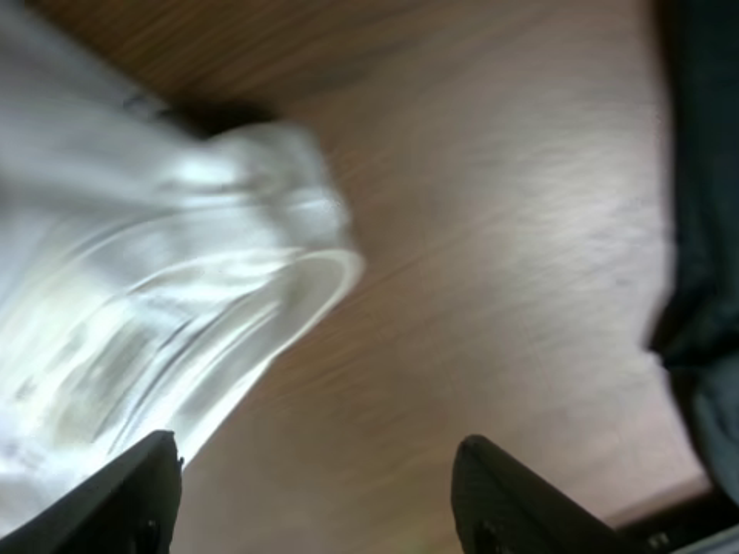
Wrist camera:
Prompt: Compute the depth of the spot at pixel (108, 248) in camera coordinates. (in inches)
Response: 6.7

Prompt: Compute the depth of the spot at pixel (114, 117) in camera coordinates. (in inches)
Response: 6.0

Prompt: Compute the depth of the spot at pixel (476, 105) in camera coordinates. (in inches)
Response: 7.1

